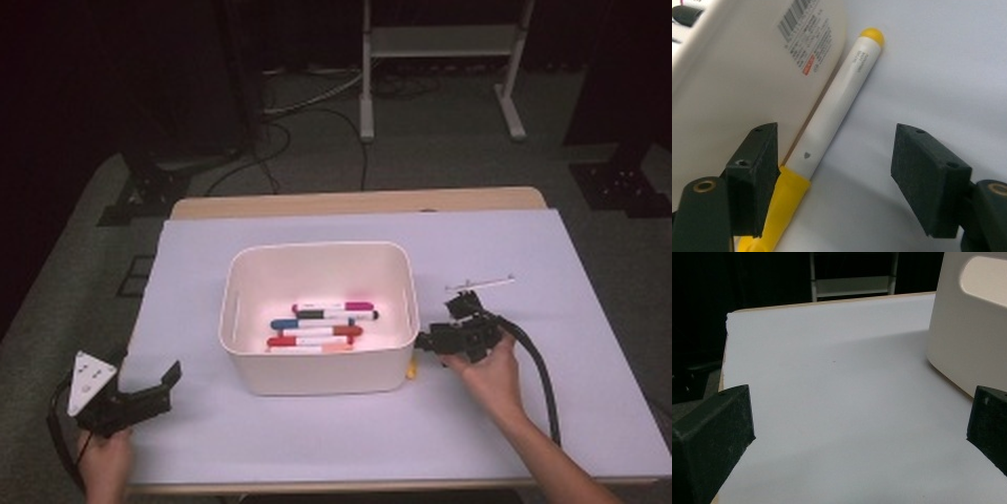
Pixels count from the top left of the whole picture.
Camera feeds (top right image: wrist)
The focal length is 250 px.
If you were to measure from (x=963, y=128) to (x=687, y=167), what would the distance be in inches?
4.56

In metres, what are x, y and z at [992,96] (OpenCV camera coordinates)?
(0.071, -0.014, 0.122)

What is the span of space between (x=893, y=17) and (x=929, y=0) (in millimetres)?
22

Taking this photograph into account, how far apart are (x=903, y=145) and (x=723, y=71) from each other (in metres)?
0.066

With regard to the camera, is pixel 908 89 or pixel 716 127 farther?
pixel 908 89

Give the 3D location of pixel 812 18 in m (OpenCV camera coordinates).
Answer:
(-0.011, -0.044, 0.100)

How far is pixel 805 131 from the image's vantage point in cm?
12.7

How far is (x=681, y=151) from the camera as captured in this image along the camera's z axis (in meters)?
0.068

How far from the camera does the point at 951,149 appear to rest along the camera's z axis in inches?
4.65

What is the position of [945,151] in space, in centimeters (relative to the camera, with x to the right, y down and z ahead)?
(3.2, 0.8, 7.8)

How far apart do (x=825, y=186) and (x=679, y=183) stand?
7.0 centimetres

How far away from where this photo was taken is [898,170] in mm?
97

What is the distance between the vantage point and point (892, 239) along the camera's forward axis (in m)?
0.110

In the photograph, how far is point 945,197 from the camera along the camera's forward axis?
0.236 ft

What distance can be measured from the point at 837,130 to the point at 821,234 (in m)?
0.052

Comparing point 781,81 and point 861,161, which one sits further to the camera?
point 861,161

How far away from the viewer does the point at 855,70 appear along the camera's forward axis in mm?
136

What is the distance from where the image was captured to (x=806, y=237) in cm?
11.8

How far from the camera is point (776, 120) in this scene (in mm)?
104

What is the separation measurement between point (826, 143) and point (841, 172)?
17mm

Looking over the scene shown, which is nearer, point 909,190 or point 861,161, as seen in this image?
point 909,190

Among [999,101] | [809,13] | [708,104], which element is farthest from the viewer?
[999,101]

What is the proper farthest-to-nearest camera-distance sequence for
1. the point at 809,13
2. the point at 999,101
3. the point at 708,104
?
the point at 999,101 → the point at 809,13 → the point at 708,104
